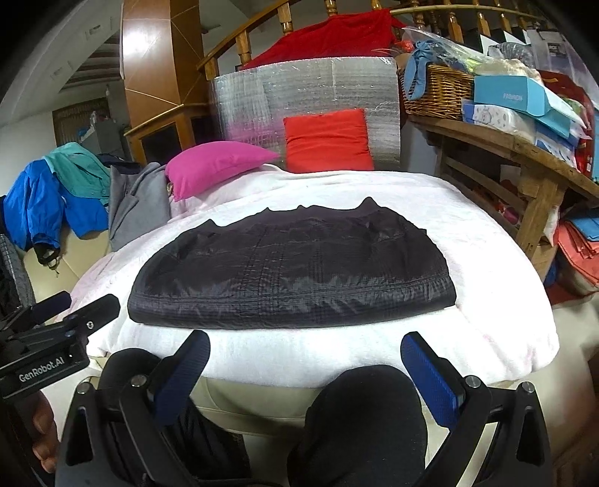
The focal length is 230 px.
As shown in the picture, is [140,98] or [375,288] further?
[140,98]

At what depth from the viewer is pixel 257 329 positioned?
0.968 feet

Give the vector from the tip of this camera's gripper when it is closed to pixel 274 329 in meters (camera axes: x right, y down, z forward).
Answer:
(-0.037, 0.052, 0.165)

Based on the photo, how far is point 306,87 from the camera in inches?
33.81

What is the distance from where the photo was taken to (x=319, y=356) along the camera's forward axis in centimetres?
26.0

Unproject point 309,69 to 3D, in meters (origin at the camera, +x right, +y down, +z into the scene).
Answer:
(0.032, -0.912, 0.793)

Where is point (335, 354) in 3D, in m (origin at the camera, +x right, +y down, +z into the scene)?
(0.040, 0.111, 0.260)

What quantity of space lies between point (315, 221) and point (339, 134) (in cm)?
67.5

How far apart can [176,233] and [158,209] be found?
215 mm

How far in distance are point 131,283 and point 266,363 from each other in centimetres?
39.8

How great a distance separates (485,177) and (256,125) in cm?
109.3

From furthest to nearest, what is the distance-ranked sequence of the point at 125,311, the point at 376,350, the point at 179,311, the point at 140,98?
1. the point at 140,98
2. the point at 125,311
3. the point at 179,311
4. the point at 376,350

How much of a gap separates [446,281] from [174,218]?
817 millimetres

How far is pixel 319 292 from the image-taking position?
28.4cm

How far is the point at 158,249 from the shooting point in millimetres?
532

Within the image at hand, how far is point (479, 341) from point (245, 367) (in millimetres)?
311

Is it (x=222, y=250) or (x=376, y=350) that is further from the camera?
(x=222, y=250)

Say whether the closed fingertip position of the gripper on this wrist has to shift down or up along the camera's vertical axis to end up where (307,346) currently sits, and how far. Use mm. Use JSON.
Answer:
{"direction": "down", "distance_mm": 68}

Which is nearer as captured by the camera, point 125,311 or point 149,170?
point 125,311

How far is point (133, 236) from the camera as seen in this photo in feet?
2.10

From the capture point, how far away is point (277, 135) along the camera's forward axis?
1.04m

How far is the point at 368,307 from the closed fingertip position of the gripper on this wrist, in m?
0.16

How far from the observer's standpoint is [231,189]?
0.75 meters

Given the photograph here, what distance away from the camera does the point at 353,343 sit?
26.6 cm

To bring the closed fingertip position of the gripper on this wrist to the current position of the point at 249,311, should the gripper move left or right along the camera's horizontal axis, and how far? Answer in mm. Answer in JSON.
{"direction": "left", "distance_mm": 71}

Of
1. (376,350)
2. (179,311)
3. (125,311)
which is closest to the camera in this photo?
(376,350)

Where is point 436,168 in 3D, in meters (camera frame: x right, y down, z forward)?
(0.717, -0.500, 0.988)
